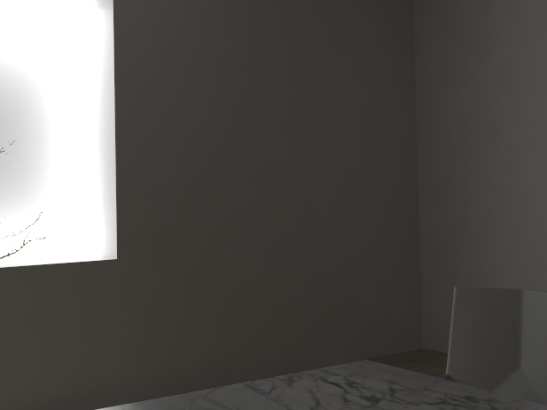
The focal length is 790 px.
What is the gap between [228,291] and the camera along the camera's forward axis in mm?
4180

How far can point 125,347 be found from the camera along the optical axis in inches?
152

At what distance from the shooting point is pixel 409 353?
4824mm

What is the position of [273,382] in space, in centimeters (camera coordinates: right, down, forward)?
(0, 40, 179)

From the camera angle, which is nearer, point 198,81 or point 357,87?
point 198,81

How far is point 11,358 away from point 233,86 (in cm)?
174

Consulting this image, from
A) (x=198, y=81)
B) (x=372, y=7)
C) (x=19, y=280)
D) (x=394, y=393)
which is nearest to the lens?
(x=394, y=393)

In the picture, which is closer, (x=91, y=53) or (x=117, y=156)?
(x=117, y=156)

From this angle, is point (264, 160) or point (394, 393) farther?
point (264, 160)

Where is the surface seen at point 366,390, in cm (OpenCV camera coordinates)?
(20, 39, 171)

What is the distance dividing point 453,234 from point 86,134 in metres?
2.20

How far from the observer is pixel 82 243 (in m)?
4.15

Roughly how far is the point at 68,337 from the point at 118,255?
0.44 metres

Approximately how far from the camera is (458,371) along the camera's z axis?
83.6 inches

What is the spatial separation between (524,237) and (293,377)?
9.18ft

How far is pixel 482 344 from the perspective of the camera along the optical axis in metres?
2.10

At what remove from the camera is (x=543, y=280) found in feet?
13.8

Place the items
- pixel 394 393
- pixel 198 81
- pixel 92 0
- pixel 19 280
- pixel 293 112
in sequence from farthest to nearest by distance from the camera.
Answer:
1. pixel 293 112
2. pixel 198 81
3. pixel 92 0
4. pixel 19 280
5. pixel 394 393

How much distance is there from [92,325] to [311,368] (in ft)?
4.38

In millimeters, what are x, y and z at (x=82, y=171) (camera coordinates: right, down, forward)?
(-1000, -179, 4147)

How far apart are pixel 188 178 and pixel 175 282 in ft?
1.74

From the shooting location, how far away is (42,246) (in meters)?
4.04

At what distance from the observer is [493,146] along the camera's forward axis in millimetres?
4444
